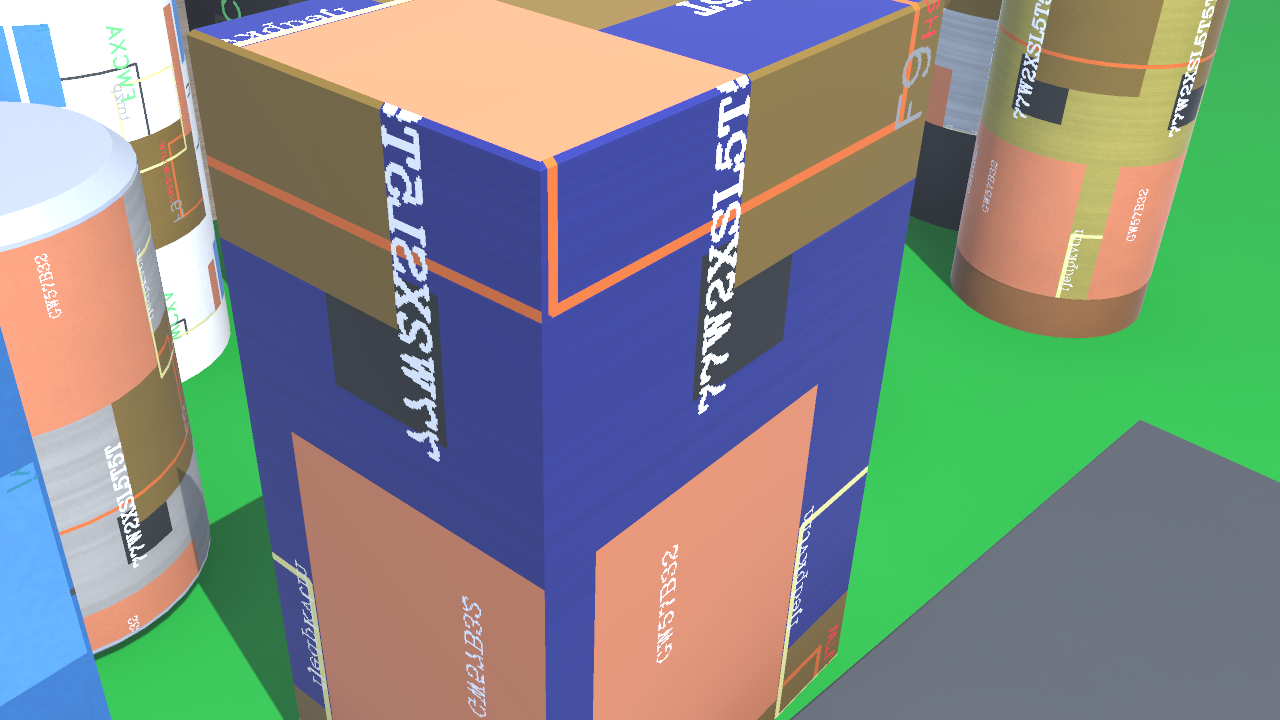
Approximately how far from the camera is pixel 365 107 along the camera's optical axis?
6.31 inches

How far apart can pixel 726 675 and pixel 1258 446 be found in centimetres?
21.4

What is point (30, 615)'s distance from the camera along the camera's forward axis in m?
0.11

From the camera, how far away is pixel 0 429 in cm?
9.9

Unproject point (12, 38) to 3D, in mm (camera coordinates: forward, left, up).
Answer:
(310, 157, 80)

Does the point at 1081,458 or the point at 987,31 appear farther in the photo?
the point at 987,31

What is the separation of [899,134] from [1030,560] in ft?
0.40

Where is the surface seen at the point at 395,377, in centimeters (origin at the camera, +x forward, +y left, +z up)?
(18.2, 3.6, -0.3)

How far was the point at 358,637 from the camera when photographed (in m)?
0.22

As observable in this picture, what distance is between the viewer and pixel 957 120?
46.7 centimetres

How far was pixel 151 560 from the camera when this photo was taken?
0.928 feet

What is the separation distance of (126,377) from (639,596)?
128 millimetres

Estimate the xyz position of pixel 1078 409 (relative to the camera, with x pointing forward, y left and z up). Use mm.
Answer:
(385, -136, -15)

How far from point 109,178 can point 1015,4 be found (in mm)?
273

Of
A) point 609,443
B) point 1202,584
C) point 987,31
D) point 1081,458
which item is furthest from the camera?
point 987,31

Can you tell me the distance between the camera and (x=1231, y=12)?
29.73 inches

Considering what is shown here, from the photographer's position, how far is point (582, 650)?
0.19 metres

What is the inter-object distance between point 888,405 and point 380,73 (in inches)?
9.78

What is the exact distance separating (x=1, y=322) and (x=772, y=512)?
0.490 ft

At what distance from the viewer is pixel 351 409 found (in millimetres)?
193

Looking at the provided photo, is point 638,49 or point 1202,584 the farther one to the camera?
point 1202,584

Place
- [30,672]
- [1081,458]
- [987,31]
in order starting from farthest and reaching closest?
1. [987,31]
2. [1081,458]
3. [30,672]

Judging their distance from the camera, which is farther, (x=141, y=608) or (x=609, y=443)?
(x=141, y=608)
